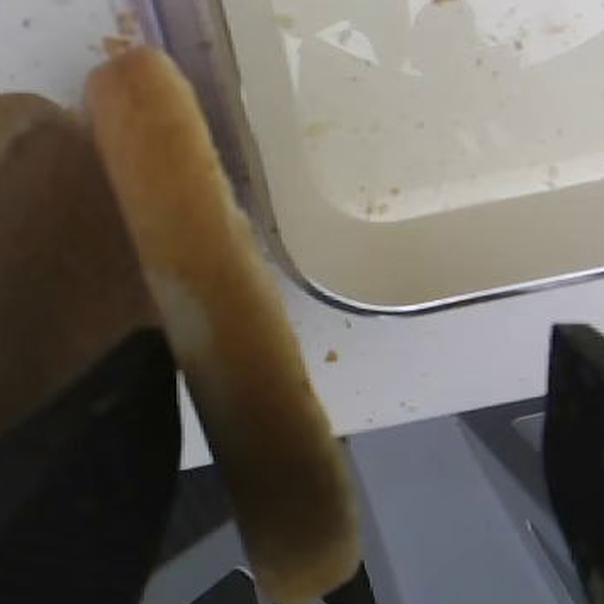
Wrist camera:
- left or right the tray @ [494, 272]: right
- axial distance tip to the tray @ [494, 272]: 66 mm
